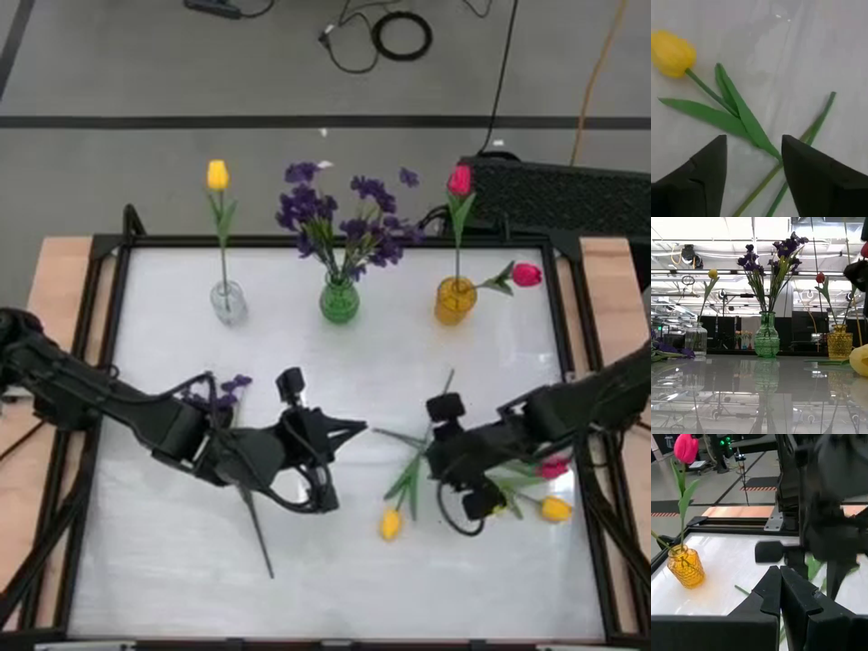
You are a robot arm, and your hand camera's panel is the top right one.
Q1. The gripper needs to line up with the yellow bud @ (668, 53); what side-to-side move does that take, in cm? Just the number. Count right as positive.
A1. -6.9

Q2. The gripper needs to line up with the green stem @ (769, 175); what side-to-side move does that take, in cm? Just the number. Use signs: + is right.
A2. 2.1

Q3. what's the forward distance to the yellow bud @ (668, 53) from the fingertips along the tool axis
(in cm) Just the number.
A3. 7.8

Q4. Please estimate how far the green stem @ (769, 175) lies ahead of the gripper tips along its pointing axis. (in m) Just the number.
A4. 0.055

